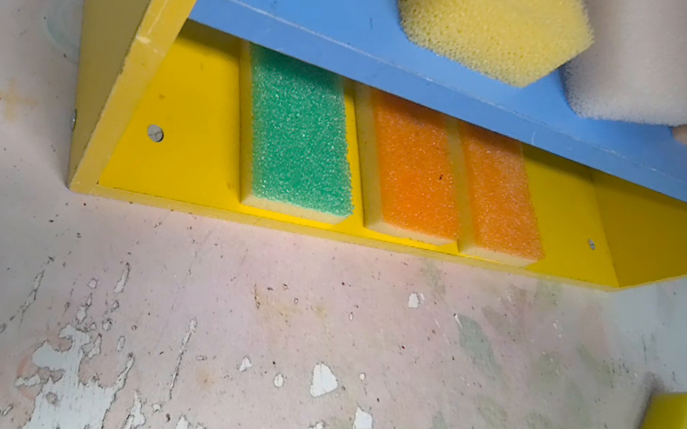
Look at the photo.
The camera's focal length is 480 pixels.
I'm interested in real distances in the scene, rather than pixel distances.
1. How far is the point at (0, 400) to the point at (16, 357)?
approximately 0.018 meters
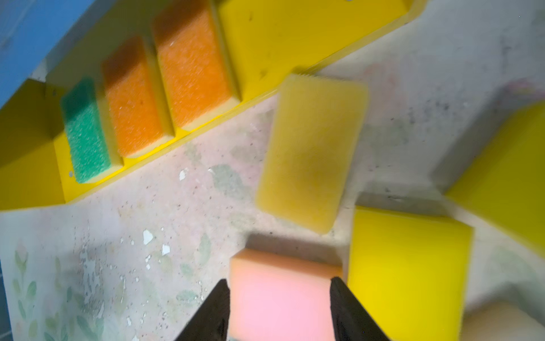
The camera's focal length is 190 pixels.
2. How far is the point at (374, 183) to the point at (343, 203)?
approximately 0.030 meters
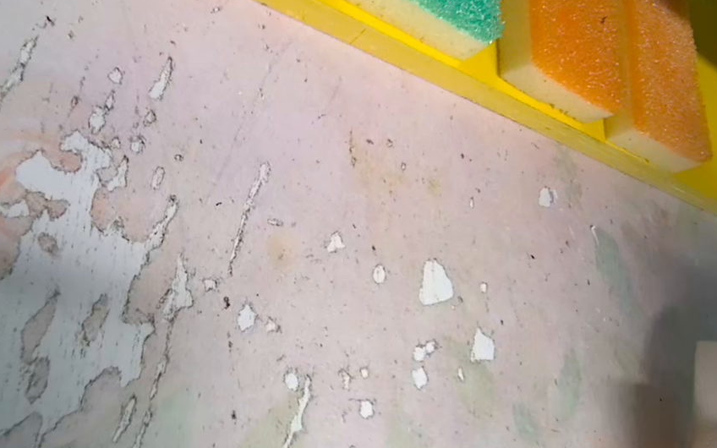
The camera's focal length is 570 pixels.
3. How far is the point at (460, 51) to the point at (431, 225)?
approximately 0.071 meters
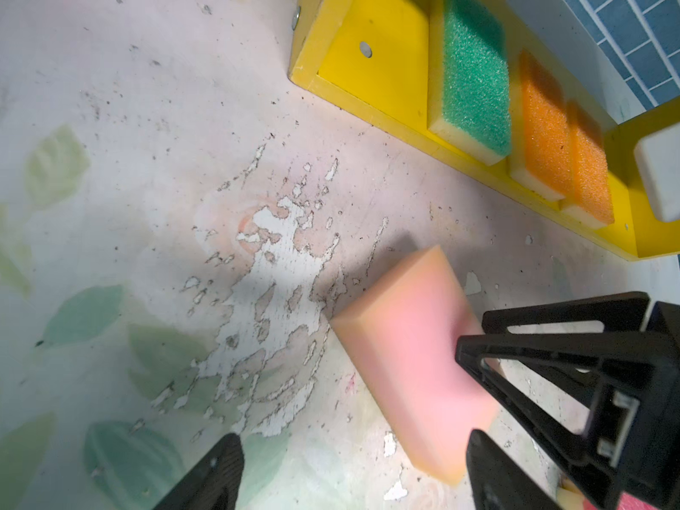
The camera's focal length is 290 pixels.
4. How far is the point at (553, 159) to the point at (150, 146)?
approximately 0.303 meters
